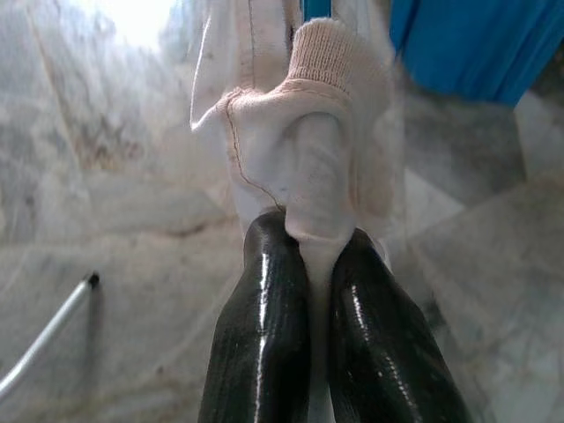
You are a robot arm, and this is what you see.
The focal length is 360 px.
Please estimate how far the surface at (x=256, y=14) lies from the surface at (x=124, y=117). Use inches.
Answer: approx. 36.1 inches
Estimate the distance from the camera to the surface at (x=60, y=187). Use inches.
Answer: approx. 32.1 inches
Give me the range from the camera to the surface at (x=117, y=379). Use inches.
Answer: approx. 25.4 inches
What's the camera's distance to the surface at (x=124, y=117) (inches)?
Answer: approx. 35.8 inches
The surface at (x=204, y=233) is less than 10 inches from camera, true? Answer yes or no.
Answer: no
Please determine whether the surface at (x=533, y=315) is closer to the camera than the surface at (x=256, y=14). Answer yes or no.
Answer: no
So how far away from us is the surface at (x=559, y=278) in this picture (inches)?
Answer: approx. 32.4 inches
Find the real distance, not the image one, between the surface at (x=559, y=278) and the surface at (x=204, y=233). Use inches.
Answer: approx. 32.8 inches
